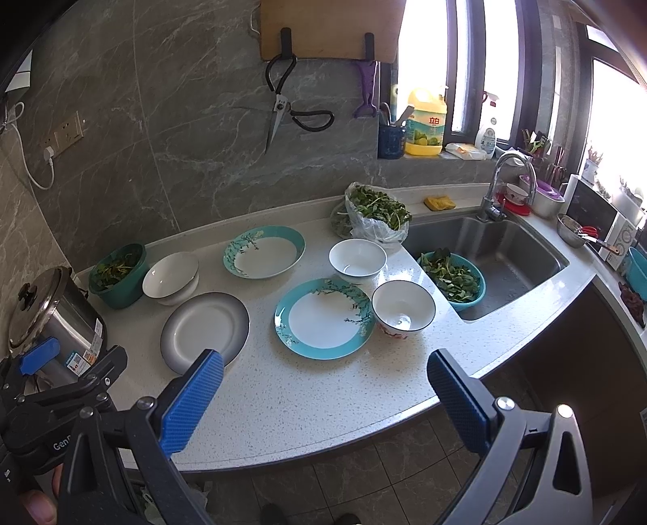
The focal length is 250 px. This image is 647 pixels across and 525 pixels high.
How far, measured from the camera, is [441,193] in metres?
0.79

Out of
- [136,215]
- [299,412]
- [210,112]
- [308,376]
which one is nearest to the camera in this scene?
[299,412]

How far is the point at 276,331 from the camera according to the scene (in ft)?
1.38

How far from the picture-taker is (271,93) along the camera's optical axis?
1.490 ft

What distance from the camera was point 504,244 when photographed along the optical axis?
0.96 meters

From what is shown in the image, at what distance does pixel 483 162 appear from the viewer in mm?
758

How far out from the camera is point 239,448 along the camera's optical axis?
0.28m

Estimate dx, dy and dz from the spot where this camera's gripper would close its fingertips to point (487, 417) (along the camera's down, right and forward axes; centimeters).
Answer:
(0.7, 4.9, -7.4)

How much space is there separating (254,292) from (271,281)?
4.8 cm

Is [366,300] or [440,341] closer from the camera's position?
[440,341]

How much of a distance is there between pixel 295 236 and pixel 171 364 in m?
0.43

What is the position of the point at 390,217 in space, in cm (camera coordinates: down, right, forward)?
(-15.3, 17.1, 60.8)

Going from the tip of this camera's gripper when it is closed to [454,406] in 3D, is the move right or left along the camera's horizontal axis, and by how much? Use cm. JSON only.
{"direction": "right", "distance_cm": 4.8}

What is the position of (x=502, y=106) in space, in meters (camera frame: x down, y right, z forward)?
(-0.764, 0.800, 0.684)

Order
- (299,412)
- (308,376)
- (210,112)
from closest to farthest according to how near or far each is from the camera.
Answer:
(299,412), (308,376), (210,112)

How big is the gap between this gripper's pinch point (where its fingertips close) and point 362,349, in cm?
30.4

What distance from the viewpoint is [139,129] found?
38.4 cm

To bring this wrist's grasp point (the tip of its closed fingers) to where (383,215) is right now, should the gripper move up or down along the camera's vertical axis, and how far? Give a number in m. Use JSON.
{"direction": "up", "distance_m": 0.191}

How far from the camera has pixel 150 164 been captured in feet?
1.49

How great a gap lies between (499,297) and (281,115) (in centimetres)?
95.8

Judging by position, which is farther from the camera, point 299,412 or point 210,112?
point 210,112

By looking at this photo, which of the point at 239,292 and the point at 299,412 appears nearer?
the point at 299,412

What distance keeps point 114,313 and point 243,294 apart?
0.38 metres

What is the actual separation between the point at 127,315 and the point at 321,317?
48.7cm

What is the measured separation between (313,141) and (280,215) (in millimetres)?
227

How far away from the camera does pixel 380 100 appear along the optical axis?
0.57m

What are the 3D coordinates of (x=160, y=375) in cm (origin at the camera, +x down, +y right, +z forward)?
(18.5, -30.3, 36.1)
